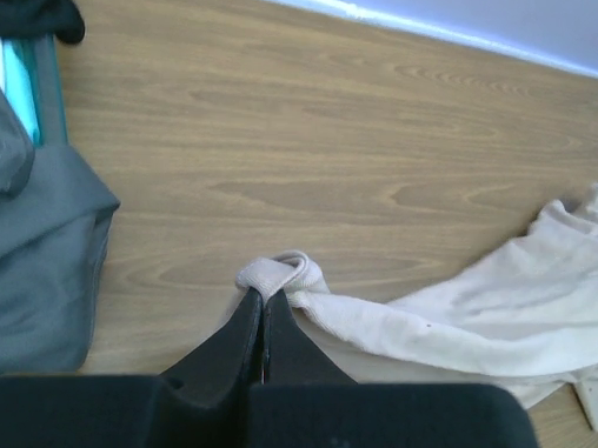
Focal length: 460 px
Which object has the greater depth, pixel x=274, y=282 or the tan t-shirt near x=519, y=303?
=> tan t-shirt near x=519, y=303
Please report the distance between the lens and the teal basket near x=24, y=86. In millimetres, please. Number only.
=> 265
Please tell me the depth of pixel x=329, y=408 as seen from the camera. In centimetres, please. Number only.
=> 3.2
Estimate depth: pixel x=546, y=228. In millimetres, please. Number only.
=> 521
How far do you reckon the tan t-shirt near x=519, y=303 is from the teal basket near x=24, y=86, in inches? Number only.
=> 17.5
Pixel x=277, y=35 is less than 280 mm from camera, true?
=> no
